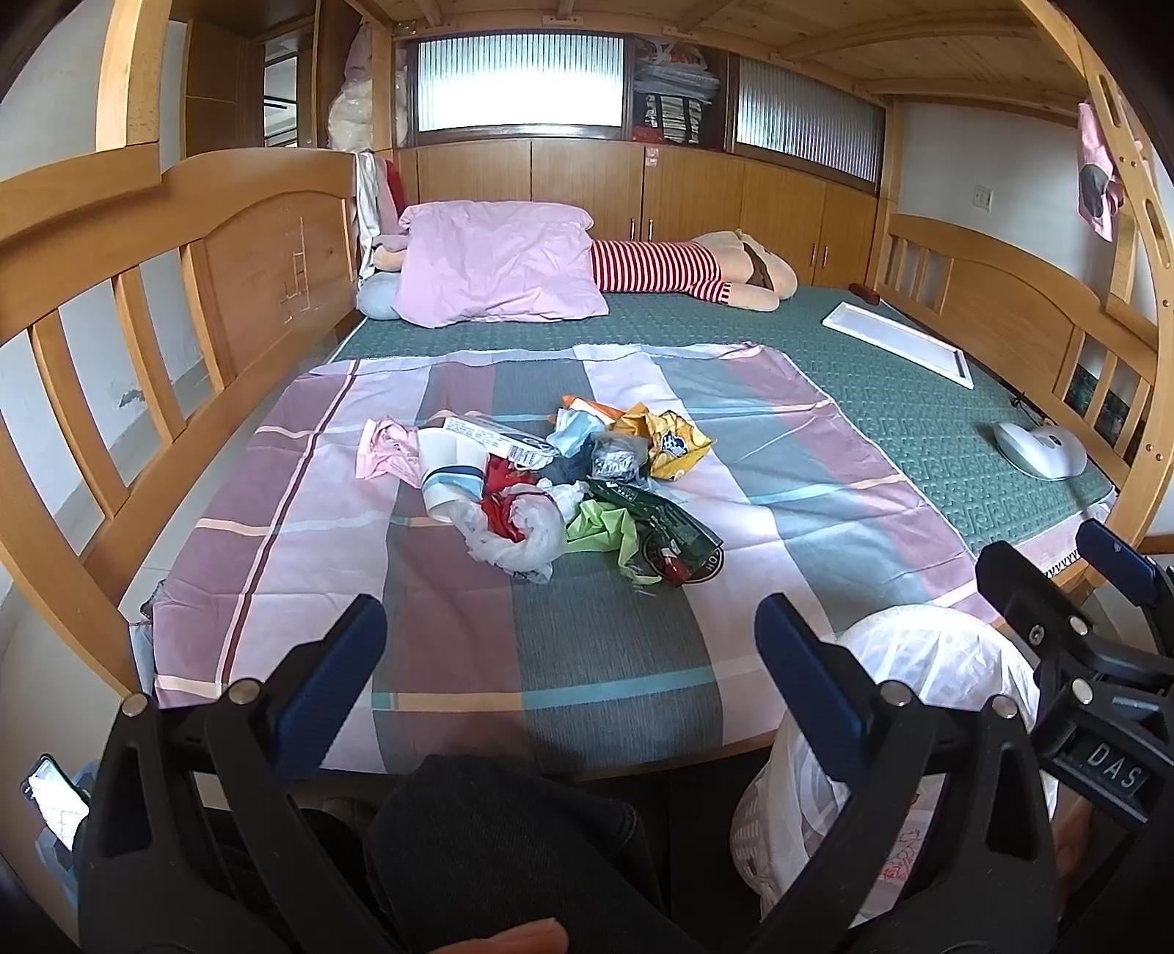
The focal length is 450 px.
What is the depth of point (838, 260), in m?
1.468
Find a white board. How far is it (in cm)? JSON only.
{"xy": [915, 346], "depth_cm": 102.6}
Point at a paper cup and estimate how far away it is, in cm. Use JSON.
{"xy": [454, 461], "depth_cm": 44.5}
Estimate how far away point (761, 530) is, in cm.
44.8
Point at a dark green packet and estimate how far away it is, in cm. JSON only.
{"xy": [687, 544], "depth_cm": 39.2}
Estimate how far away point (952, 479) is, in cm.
52.5
